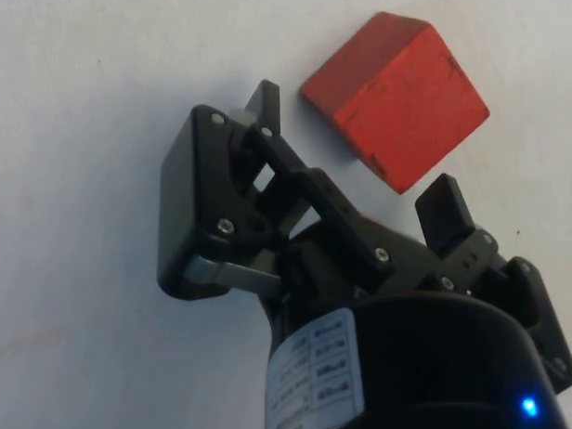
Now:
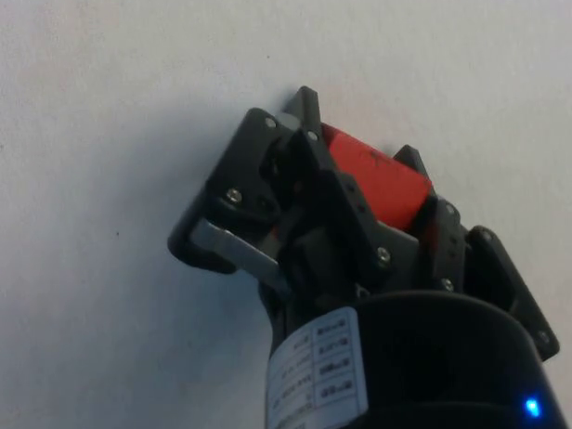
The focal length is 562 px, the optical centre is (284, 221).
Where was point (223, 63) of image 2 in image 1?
out of view
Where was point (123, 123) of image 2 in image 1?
[210, 41]
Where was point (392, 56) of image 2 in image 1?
out of view
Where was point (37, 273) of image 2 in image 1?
[128, 183]
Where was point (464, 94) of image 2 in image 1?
[543, 19]
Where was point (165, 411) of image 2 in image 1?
[236, 316]
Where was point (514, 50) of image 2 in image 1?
out of view
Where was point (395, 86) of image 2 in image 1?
[474, 9]
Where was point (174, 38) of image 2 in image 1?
out of view
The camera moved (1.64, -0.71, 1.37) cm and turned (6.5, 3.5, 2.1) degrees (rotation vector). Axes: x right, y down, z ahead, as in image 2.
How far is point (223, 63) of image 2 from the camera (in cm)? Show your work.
Same point in image 1: out of view, so can't triangulate
Depth ≈ 23.2 cm
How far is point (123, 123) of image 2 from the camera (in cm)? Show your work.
Same point in image 1: (210, 41)
Lens distortion: small
With the camera's turn undone = (210, 41) rotated by (-6.5, -3.5, -2.1) degrees = (172, 111)
Disparity in x = 172 − 123 = 49 px
Pixels from centre = 172 − 284 = -112 px
Depth = (focal length × move right − pixels from centre × move ahead) ÷ disparity = (562 × 1.64 − (-112) × 1.37) ÷ 49 = (921.68 − (-153.44)) ÷ 49 = 1075.12 ÷ 49 = 21.9 cm
